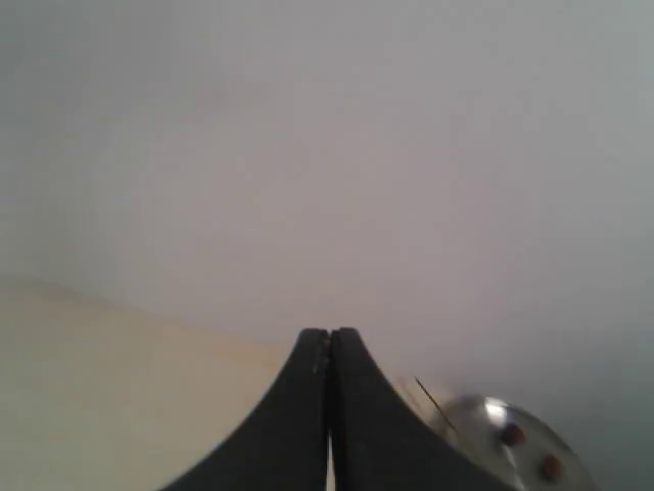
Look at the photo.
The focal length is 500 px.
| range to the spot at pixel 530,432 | 26.1 inches |
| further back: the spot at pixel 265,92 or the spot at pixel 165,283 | the spot at pixel 165,283 |
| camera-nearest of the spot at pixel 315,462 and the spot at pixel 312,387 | the spot at pixel 315,462 |
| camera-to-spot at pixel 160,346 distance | 23.0 inches |
